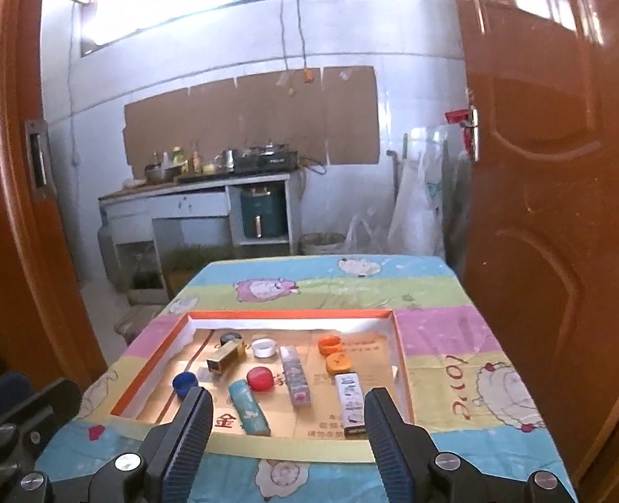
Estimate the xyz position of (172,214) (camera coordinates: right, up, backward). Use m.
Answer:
(-0.777, 0.232, -1.861)

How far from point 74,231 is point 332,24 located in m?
2.61

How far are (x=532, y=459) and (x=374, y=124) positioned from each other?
2.14 meters

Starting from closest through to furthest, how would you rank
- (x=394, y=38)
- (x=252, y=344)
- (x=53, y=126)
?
1. (x=252, y=344)
2. (x=394, y=38)
3. (x=53, y=126)

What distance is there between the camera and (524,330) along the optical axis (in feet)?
2.40

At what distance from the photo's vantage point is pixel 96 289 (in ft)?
7.92

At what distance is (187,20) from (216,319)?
2445mm

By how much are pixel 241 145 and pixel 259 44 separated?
73.2cm

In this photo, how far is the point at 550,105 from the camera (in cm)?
56.0

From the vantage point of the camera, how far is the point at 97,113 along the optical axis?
2.22 metres

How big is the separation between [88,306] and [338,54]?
8.037 ft

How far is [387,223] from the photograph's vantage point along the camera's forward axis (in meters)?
2.19

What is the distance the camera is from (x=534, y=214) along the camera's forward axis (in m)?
0.69

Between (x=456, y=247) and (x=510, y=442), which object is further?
(x=456, y=247)

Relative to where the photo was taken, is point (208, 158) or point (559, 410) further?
point (208, 158)

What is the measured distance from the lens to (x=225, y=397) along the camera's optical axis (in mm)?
346

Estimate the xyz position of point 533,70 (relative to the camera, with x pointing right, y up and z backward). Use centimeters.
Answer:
(50.9, 43.6, -58.5)

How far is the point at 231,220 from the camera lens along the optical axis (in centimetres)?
187.0

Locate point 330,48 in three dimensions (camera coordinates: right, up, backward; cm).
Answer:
(14.9, 133.8, -197.9)

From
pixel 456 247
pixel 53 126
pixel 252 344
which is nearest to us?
pixel 252 344

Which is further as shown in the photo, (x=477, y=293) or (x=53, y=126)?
(x=53, y=126)

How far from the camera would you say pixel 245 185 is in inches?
75.76

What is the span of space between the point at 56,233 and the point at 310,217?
1.94m
